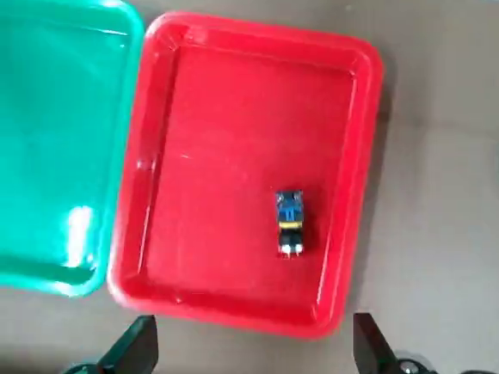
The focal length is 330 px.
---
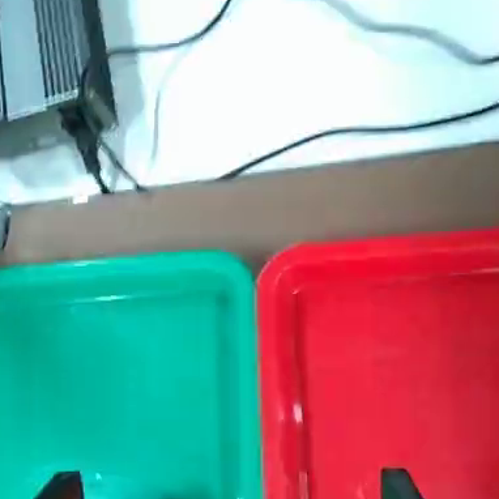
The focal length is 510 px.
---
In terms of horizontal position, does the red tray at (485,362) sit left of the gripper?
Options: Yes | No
No
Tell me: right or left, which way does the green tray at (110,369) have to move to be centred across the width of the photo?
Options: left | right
right
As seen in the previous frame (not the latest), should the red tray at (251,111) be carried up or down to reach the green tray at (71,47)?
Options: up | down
up
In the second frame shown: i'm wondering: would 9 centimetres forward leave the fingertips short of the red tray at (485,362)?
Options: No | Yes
Yes
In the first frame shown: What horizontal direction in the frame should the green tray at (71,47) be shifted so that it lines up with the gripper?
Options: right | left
right
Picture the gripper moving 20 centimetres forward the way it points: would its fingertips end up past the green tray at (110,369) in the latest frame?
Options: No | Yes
No
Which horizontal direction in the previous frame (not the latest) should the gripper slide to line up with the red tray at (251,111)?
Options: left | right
left
